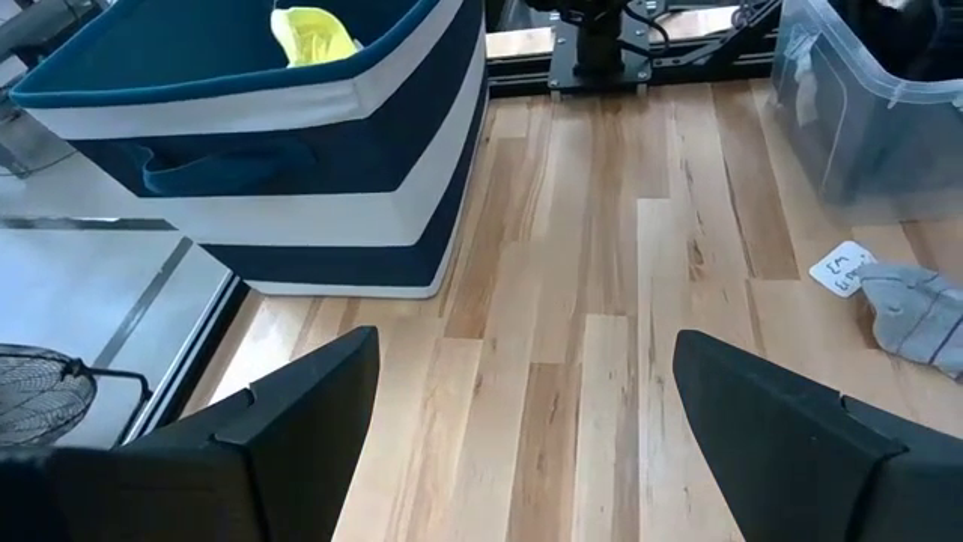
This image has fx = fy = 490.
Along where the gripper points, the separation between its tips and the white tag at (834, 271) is 0.305m.
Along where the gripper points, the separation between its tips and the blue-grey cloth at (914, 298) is 0.248m.
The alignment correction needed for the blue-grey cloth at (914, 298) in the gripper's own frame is 0.320m right and 0.088m down.
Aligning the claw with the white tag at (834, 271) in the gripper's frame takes 0.296m right and 0.087m down.
